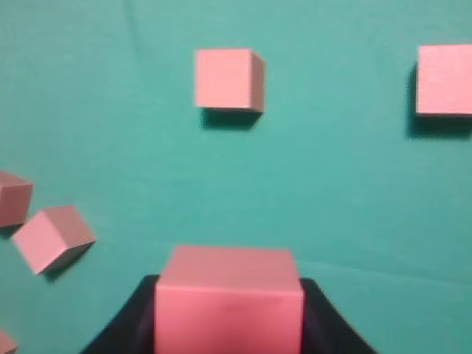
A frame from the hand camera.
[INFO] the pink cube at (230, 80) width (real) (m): 0.04
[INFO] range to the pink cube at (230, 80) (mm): 241
